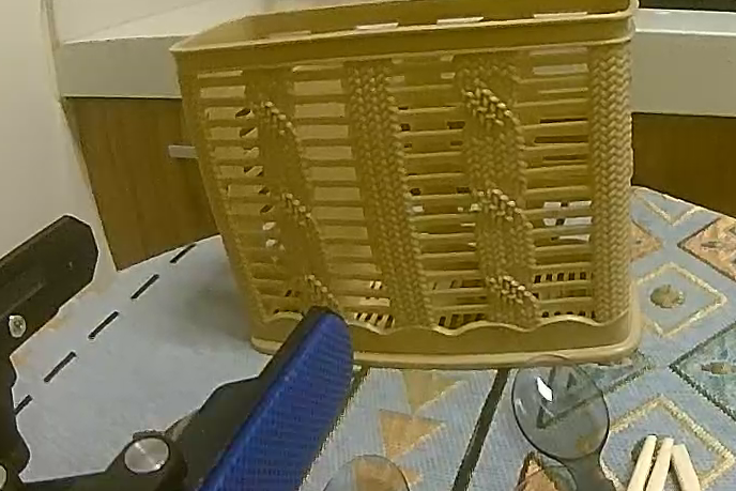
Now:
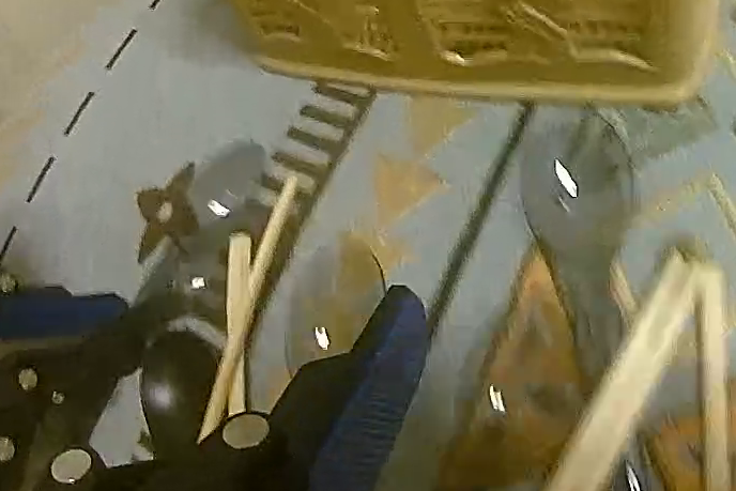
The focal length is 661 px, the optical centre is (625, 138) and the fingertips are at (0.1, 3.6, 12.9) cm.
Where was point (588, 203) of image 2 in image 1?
[568, 423]
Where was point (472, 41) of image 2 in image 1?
[457, 312]
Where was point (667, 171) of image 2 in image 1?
[623, 398]
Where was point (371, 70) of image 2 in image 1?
[364, 347]
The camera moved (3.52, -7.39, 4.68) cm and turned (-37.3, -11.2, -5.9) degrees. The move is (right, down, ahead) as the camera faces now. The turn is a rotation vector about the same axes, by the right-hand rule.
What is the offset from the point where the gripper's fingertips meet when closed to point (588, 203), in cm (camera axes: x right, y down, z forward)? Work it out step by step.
Same point in image 1: (568, 423)
Lens distortion: too large to triangulate
Depth: about 20.2 cm
Right of the camera = (x - centre x) * depth / focal length = (588 - 625) * 20.2 / 661 = -1.1 cm
Down from the camera = (y - centre y) * depth / focal length = (203 - 138) * 20.2 / 661 = 2.0 cm
From the fingertips = (right, down, depth) - fingertips = (-1.1, 2.0, 20.2) - (0.1, 3.6, 12.9) = (-1.2, -1.6, 7.3) cm
Would the fingertips close on that exact spot? no
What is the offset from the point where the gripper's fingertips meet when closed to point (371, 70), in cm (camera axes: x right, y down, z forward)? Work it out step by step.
Same point in image 1: (364, 347)
Lens distortion: too large to triangulate
Depth: about 22.8 cm
Right of the camera: about -9.3 cm
Down from the camera: about -2.5 cm
From the fingertips = (right, down, depth) - fingertips = (-9.3, -2.5, 22.8) - (0.1, 3.6, 12.9) = (-9.4, -6.1, 9.9) cm
Would the fingertips close on that exact spot? no
